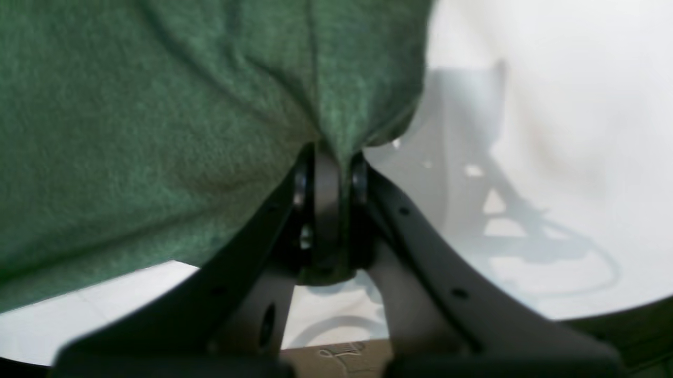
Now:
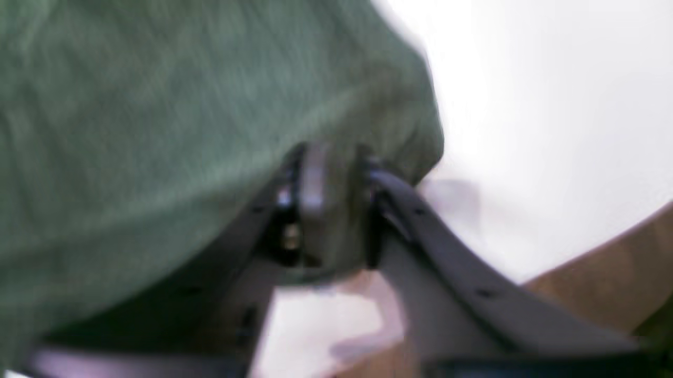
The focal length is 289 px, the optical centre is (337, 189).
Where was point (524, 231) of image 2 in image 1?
[545, 278]
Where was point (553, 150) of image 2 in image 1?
[637, 198]
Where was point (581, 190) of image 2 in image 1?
[639, 252]
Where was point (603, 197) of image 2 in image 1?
[658, 266]
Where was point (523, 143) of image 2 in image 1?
[604, 179]
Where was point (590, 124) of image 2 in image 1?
out of view
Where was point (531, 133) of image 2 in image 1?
[624, 168]
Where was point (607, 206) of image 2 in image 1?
[656, 275]
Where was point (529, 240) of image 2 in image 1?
[544, 288]
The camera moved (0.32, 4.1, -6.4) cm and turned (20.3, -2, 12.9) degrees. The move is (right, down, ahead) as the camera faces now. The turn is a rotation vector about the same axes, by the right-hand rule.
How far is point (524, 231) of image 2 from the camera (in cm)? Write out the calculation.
Match in image 1: (545, 278)
Lens distortion: small
Corrected for the turn = (545, 278) rotated by (-20.3, 2, -12.9) degrees = (628, 348)
Parallax in y = 348 - 231 = 117 px
Pixels from centre = 348 - 189 = 159 px
Depth = (focal length × move down - pixels from centre × move ahead) / parallax = (289 × 4.1 - 159 × (-6.4)) / 117 = (1184.9 - (-1017.6)) / 117 = 2202.5 / 117 = 18.8 cm
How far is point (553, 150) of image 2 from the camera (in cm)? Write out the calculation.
Match in image 1: (637, 198)
Lens distortion: small
Corrected for the turn = (637, 198) rotated by (-20.3, 2, -12.9) degrees = (675, 231)
Parallax in x = 675 - 553 = 122 px
Pixels from centre = 675 - 337 = 338 px
Depth = (focal length × move right - pixels from centre × move ahead) / parallax = (289 × 0.32 - 338 × (-6.4)) / 122 = (92.48 - (-2163.2)) / 122 = 2255.68 / 122 = 18.5 cm
